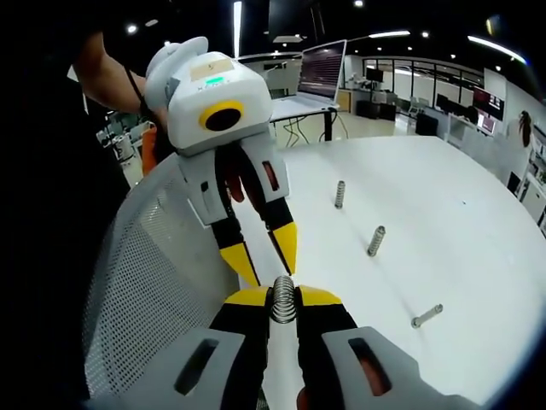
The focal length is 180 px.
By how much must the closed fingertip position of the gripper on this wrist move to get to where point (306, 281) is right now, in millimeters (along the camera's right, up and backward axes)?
(34, -42, -116)

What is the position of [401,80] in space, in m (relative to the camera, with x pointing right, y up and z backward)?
(3.687, 3.889, -3.502)

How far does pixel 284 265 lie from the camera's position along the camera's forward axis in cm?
15.8

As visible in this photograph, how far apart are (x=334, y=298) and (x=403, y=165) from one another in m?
0.567

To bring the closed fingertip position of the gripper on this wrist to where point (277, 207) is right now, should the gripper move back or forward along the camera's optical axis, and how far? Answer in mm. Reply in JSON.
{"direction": "forward", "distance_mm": 24}

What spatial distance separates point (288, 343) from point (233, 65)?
10.50 inches

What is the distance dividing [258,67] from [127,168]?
4.917 metres

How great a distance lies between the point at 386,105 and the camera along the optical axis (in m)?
3.730

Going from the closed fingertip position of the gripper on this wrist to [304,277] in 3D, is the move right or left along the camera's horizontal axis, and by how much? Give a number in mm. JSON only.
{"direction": "right", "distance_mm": 31}

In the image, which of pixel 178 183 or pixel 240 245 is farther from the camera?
pixel 178 183

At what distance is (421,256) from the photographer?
0.766 ft

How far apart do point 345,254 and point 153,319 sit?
0.948ft

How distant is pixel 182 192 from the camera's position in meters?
0.289

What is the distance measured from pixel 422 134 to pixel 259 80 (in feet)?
15.692

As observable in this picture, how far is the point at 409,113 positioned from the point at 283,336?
5819mm

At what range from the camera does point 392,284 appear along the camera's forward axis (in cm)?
21.2

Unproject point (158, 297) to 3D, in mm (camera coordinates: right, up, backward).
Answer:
(-156, -114, -173)

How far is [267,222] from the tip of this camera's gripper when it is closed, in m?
0.058

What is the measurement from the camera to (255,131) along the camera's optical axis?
133mm

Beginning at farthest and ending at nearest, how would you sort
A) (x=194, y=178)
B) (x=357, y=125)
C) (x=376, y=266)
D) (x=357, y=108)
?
(x=357, y=108)
(x=357, y=125)
(x=376, y=266)
(x=194, y=178)

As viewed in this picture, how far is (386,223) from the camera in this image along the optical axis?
0.304m

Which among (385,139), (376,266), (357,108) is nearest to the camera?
(376,266)

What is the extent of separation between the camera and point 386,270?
0.232 metres

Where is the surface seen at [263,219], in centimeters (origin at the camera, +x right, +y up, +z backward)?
(-1.4, -0.9, -15.5)

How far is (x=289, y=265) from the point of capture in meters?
0.155

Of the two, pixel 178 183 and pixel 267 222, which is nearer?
pixel 267 222
